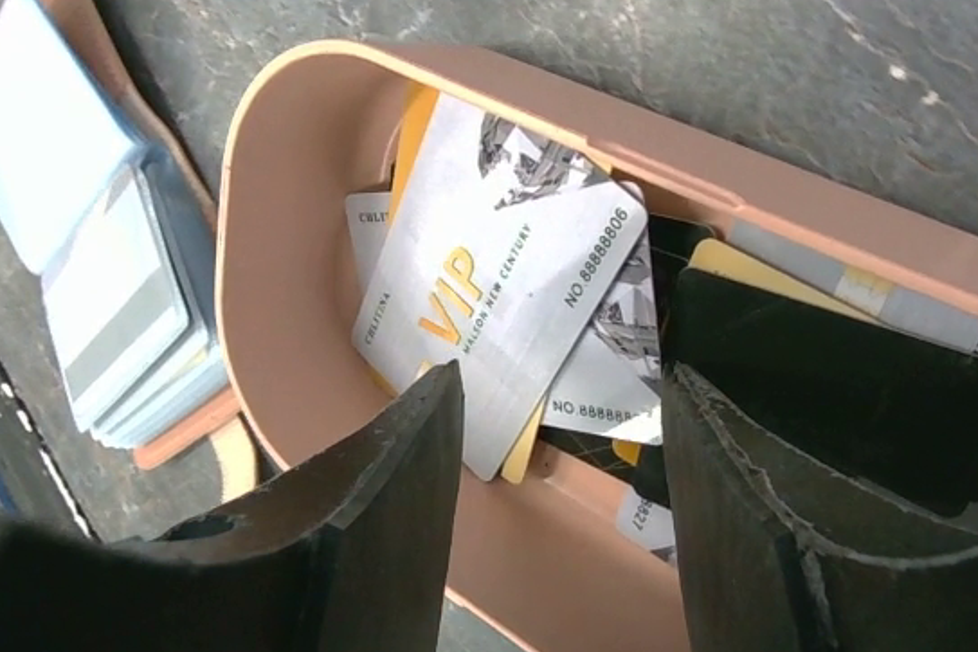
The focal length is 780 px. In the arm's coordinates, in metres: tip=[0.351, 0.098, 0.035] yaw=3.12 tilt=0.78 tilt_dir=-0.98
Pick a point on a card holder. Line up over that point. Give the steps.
Card holder: at (564, 586)
Going straight down, the gripper lands at: (597, 355)
Offset right in the picture ≈ 0.000 m
Offset up in the picture ≈ -0.047 m
Picture right, in the arm's axes = (cos(yaw), sin(yaw)) = (cos(3.12), sin(3.12)) = (-1.000, 0.022)
Picture up, in the arm's axes = (-sin(yaw), cos(yaw)) = (-0.022, -1.000)
Move = offset right · picture right + offset up · picture up = 0.000 · (-1.000, 0.022) + (-0.047) · (-0.022, -1.000) = (0.001, 0.047) m
Target = tip + move = (0.351, 0.098) + (0.001, 0.047) = (0.352, 0.145) m
Distance to move = √(0.001² + 0.047²) = 0.047 m
Lined up to begin with (within 0.02 m)? 0.047 ≥ 0.02, so no
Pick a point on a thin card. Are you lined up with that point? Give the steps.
Thin card: at (517, 222)
Going straight down, the gripper lands at: (597, 355)
Offset right in the picture ≈ -0.019 m
Offset up in the picture ≈ 0.027 m
Picture right, in the arm's axes = (cos(yaw), sin(yaw)) = (cos(3.12), sin(3.12)) = (-1.000, 0.022)
Picture up, in the arm's axes = (-sin(yaw), cos(yaw)) = (-0.022, -1.000)
Move = offset right · picture right + offset up · picture up = -0.019 · (-1.000, 0.022) + 0.027 · (-0.022, -1.000) = (0.018, -0.027) m
Target = tip + move = (0.351, 0.098) + (0.018, -0.027) = (0.369, 0.071) m
Distance to move = √(0.018² + (-0.027)²) = 0.032 m
Lined up (within 0.02 m)? 0.032 ≥ 0.02, so no
